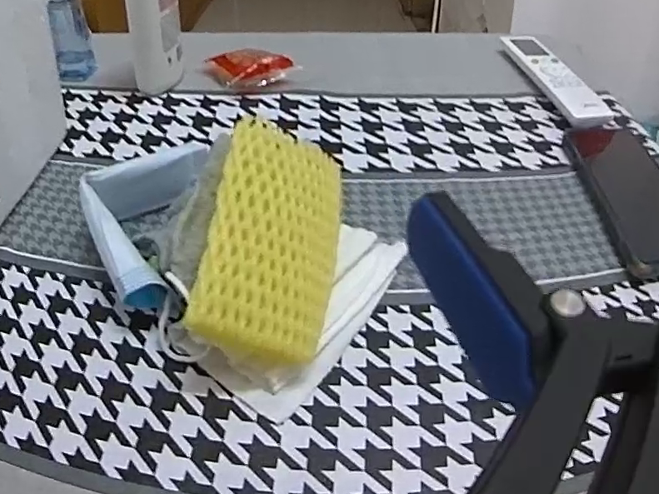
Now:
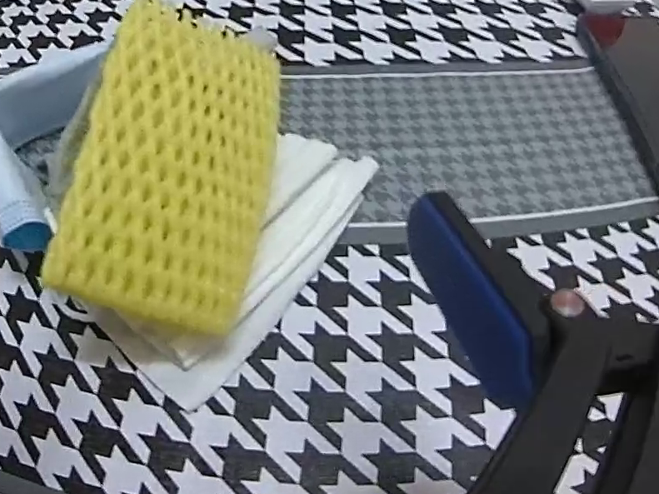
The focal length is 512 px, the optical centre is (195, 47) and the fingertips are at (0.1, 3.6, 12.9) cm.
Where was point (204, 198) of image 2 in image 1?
[297, 265]
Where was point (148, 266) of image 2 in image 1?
[262, 310]
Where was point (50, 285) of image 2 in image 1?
[182, 327]
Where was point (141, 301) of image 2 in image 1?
[256, 335]
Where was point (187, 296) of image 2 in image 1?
[287, 333]
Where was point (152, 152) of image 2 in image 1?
[263, 230]
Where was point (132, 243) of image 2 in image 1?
[251, 294]
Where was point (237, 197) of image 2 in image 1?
[317, 266]
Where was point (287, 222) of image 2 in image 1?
[344, 287]
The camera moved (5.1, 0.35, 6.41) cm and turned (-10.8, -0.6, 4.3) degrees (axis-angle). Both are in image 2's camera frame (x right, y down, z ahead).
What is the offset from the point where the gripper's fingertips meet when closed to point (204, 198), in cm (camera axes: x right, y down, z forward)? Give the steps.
In image 1: (297, 265)
Lens distortion: too large to triangulate
Estimated depth ≈ 16.2 cm
Right of the camera = (x − centre x) × depth ÷ focal length = (204 − 195) × 16.2 ÷ 512 = 0.3 cm
Down from the camera = (y − centre y) × depth ÷ focal length = (198 − 47) × 16.2 ÷ 512 = 4.8 cm
Offset = (right, down, depth) − fingertips = (0.3, 4.8, 16.2) − (0.1, 3.6, 12.9) = (0.2, 1.2, 3.3) cm
Between the fingers? no
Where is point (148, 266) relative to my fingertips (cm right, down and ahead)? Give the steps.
In image 1: (262, 310)
Lens distortion: too large to triangulate
Estimated depth ≈ 14.5 cm
Right of the camera ≈ -1.4 cm
Down from the camera ≈ 6.6 cm
Offset = (right, down, depth) − fingertips = (-1.4, 6.6, 14.5) − (0.1, 3.6, 12.9) = (-1.5, 3.0, 1.6) cm
Between the fingers? no
